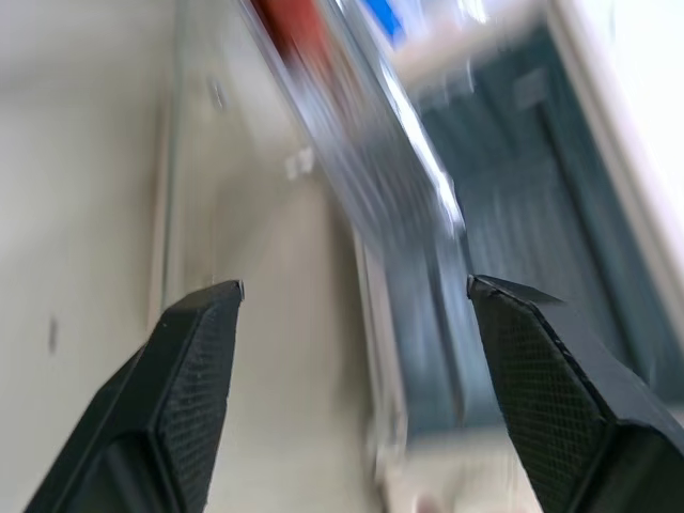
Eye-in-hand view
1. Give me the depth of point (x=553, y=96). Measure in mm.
250 mm
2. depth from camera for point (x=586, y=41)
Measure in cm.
22.2 cm
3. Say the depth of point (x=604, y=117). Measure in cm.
21.4 cm
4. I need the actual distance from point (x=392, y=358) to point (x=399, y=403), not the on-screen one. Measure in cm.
2.7 cm
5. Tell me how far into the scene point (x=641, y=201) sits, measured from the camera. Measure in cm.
20.1 cm
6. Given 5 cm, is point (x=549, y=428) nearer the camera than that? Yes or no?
no
